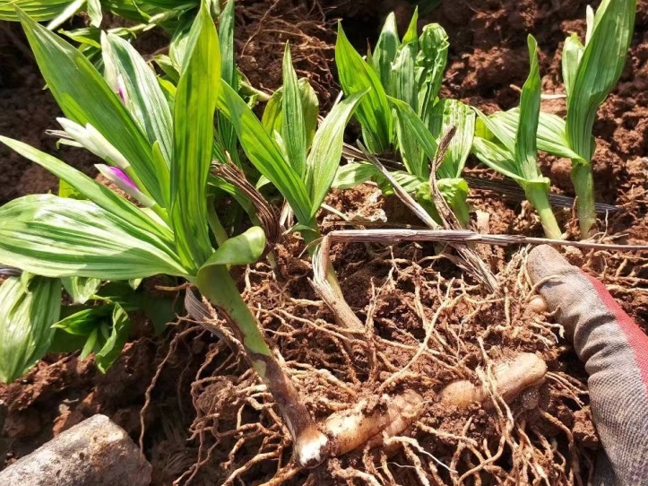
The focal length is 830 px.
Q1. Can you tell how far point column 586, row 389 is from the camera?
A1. About 37.4 cm.

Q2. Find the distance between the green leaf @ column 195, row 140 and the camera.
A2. About 30.1 cm.

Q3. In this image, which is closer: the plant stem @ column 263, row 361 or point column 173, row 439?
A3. The plant stem @ column 263, row 361.

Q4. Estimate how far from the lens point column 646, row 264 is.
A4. About 41.0 cm.

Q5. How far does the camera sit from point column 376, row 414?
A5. About 34.5 cm.

